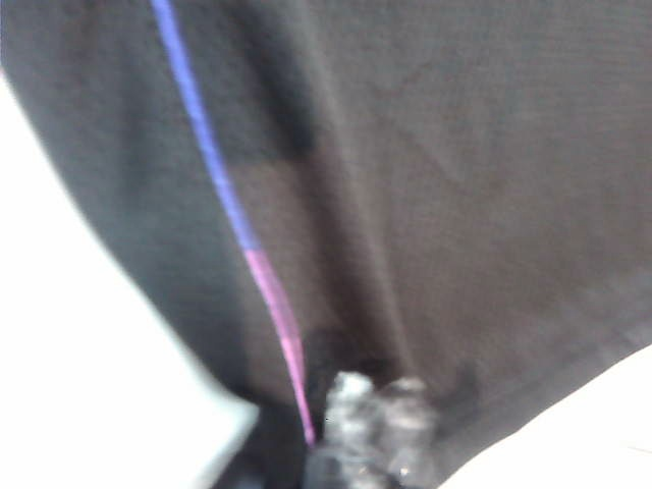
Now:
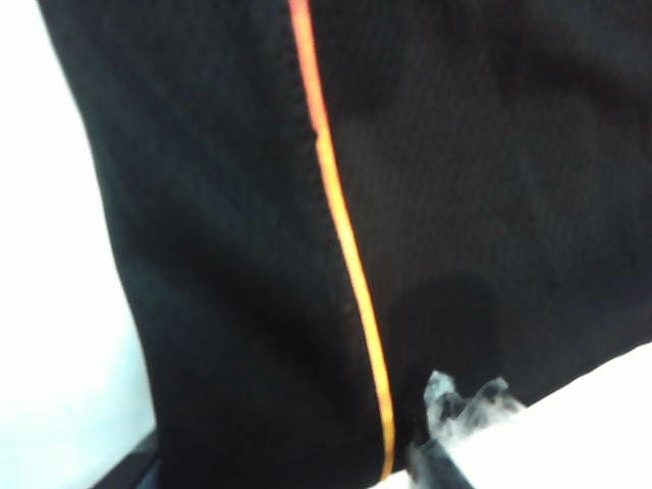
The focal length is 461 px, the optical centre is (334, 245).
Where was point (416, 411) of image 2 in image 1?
moved
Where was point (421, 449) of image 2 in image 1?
on the gripper
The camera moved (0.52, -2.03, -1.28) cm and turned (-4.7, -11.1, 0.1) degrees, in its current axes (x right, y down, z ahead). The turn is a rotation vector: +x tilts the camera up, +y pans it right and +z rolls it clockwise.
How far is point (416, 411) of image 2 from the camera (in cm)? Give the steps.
In image 1: it moved, so can't triangulate
Estimated depth ≈ 12.0 cm
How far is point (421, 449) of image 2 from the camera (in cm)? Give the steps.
In image 1: it moves with the camera, so can't triangulate
Estimated depth ≈ 8.5 cm
